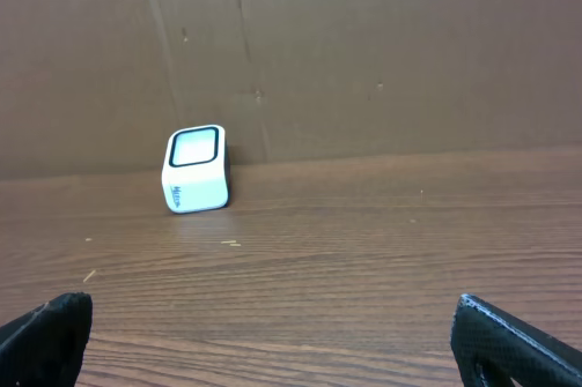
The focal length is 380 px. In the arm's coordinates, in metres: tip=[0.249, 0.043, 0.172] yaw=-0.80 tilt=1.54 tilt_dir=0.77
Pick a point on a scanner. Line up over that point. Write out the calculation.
Scanner: at (196, 169)
Going straight down, the gripper lands: below the image
Gap right in the image ≈ -0.123 m
Gap up in the image ≈ 0.405 m
Image right, in the arm's axes = (cos(yaw), sin(yaw)) = (cos(-0.80), sin(-0.80)) = (0.697, -0.717)
Image up, in the arm's axes = (-sin(yaw), cos(yaw)) = (0.717, 0.697)
Move = gap right × image right + gap up × image up = -0.123 × (0.697, -0.717) + 0.405 × (0.717, 0.697) = (0.205, 0.370) m
Target = tip + move = (0.249, 0.043) + (0.205, 0.370) = (0.454, 0.413) m
Length of the move = √(0.205² + 0.370²) = 0.423 m
Lined up to begin with (within 0.02 m)? 0.423 ≥ 0.02, so no
